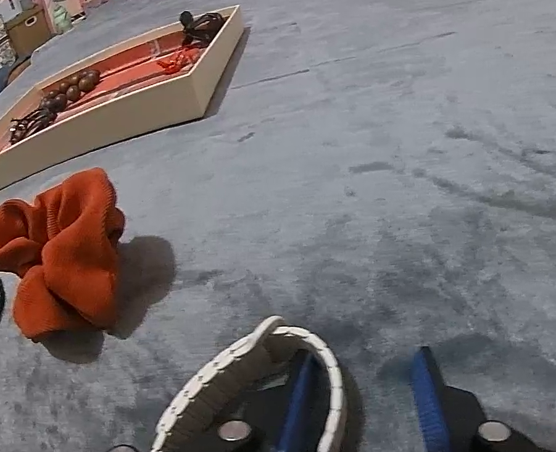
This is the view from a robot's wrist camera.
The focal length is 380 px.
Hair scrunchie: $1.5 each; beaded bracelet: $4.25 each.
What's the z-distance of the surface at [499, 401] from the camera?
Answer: Roughly 9.6 cm.
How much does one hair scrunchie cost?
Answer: One hair scrunchie costs $1.5.
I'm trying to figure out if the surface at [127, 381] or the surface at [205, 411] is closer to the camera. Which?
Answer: The surface at [205, 411], I think.
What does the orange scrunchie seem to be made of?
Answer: It seems to be made of soft fabric.
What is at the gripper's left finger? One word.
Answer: Strap
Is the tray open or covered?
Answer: Open
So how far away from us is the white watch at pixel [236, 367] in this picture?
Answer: About 11.3 cm from the camera.
